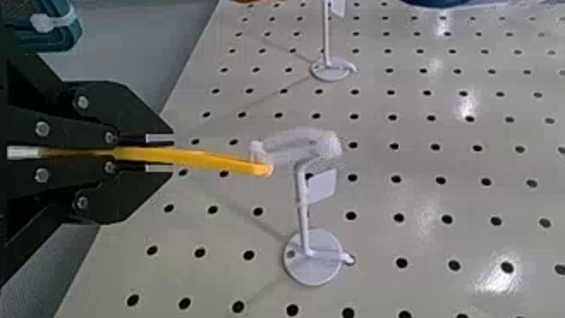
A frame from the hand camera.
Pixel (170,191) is 0 in above the tabletop.
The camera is 8 in above the tabletop.
